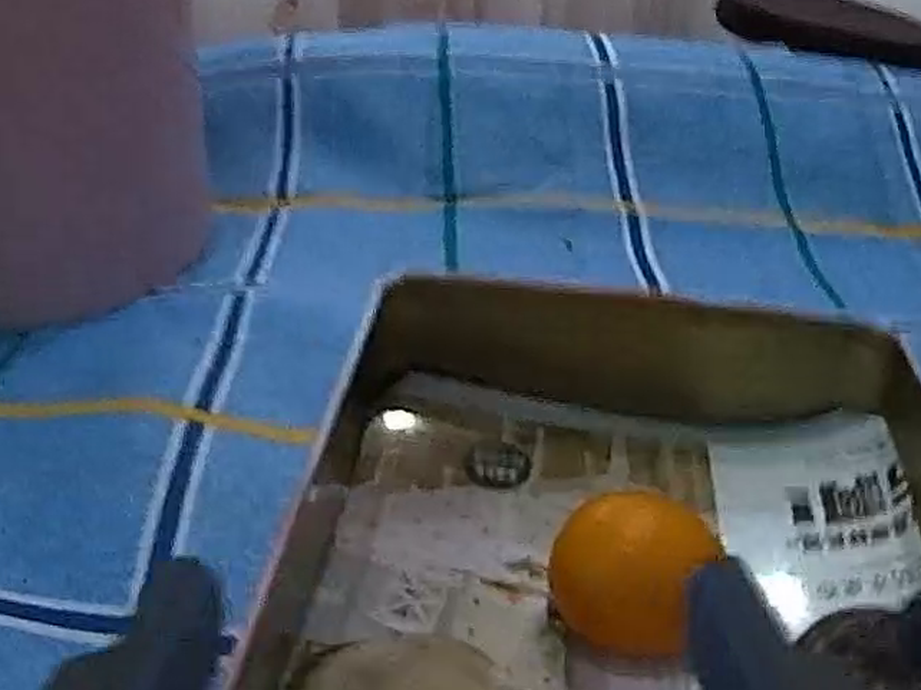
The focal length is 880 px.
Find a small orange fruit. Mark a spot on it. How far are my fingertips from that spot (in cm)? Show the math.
Where the fingertips would meet: at (447, 577), depth ≈ 13.1 cm
Small orange fruit: at (621, 561), depth ≈ 17.6 cm
Forward = object depth - fingertip depth = 17.6 - 13.1 = 4.5 cm
Right of the fingertips ≈ 3.6 cm
Down from the fingertips ≈ 0.9 cm
Total distance = √(forward² + right² + down²) = √(4.5² + 3.6² + 0.9²) = 5.8 cm
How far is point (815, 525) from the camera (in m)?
0.220
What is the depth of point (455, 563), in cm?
21.1
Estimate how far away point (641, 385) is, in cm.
25.2
